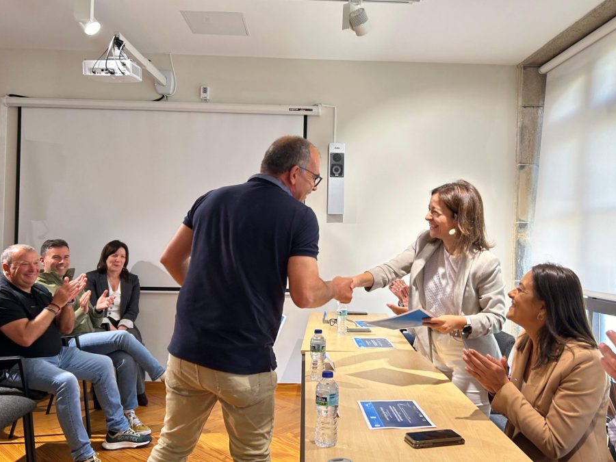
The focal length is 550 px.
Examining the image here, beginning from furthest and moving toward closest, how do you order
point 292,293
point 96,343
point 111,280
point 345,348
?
point 111,280 → point 96,343 → point 345,348 → point 292,293

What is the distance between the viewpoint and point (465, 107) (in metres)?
5.41

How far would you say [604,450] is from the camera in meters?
1.69

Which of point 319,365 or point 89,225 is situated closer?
point 319,365

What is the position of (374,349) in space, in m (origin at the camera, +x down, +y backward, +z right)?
(0.63, -2.93, 0.36)

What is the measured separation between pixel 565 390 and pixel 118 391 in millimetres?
3110

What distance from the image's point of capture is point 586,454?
1662mm

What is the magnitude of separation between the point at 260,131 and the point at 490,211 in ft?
7.88

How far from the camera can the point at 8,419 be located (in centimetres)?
280

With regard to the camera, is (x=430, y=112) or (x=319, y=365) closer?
(x=319, y=365)

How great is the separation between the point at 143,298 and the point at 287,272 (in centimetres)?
382

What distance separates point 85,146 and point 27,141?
0.56 meters

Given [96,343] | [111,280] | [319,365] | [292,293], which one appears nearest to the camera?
[292,293]

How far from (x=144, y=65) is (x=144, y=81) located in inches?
19.7

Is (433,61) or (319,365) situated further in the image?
(433,61)

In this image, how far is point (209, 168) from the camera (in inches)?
214

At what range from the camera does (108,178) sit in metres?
5.44

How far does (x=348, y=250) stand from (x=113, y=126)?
260cm

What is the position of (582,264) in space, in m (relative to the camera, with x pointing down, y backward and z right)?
(0.26, -4.22, 2.15)

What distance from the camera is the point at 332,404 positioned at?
1.62m

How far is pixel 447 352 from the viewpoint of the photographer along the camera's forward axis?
242cm

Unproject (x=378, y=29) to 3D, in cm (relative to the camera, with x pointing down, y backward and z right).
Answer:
(-169, -459, 59)

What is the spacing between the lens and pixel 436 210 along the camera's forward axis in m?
2.54
